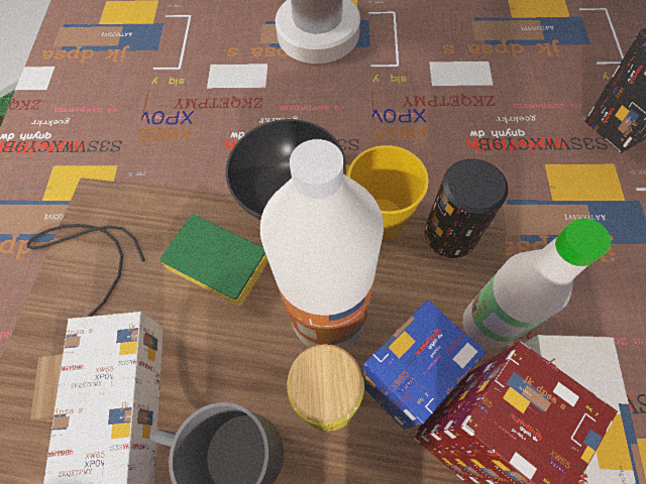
Query: Can you tell me whether the can near column 464, row 207 or the surface at column 620, row 106 is closer to the camera?
Result: can near column 464, row 207
Query: Can you tell me whether the mug near column 223, row 447 or the jar near column 325, row 386 is closer to the camera?
Result: jar
Query: Can you tell me whether the surface at column 157, row 116 or the sponge near column 215, row 259 is closer to the camera?
Result: sponge near column 215, row 259
Query: Can you tell me whether the surface at column 200, row 180 or the surface at column 415, row 371 is closer to the camera?
Result: surface at column 415, row 371
